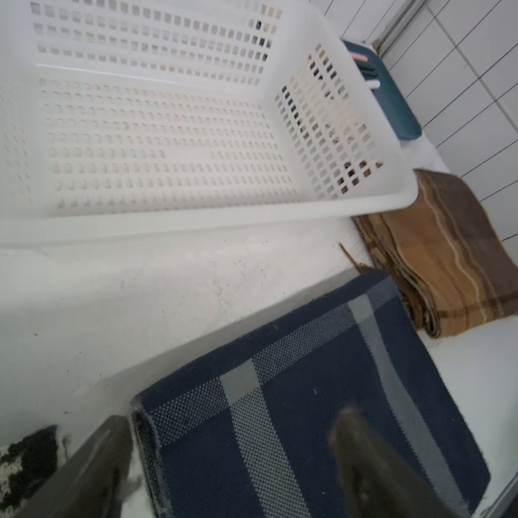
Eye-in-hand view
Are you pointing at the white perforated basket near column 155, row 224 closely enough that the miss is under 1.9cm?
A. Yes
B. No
B
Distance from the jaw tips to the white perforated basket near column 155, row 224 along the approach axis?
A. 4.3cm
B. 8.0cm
B
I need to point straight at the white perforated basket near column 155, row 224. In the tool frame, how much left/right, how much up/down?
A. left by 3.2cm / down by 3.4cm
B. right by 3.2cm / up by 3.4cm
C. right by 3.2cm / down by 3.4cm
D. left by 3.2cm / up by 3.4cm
D
